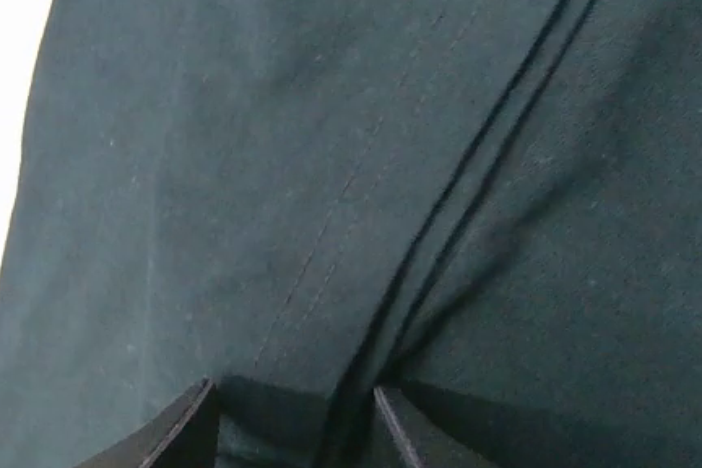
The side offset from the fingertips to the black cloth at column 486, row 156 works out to 4 cm right.
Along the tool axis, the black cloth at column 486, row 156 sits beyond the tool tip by 2 cm.
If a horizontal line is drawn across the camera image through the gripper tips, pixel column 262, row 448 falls below it.
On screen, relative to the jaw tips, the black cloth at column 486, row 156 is higher.
